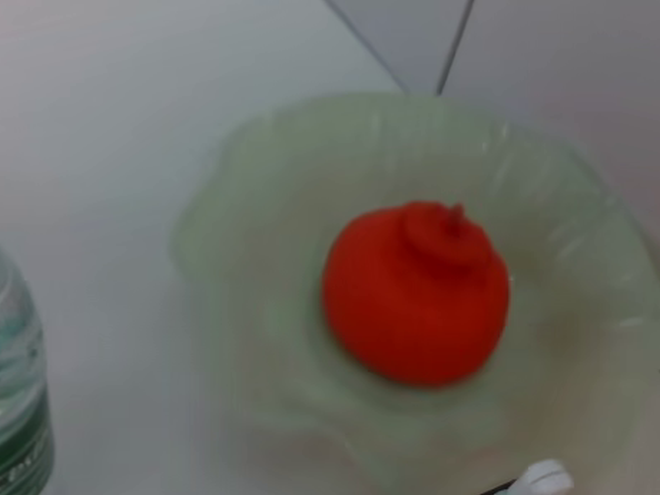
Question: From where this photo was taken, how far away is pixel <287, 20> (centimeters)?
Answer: Depth: 55.5 centimeters.

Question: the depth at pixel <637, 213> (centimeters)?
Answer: Roughly 40.9 centimeters.

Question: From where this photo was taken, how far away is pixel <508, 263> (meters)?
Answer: Roughly 0.430 meters.

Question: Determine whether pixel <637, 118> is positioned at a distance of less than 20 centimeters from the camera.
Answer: No

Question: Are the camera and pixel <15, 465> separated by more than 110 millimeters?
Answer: Yes

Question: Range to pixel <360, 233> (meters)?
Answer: Depth: 0.378 meters.

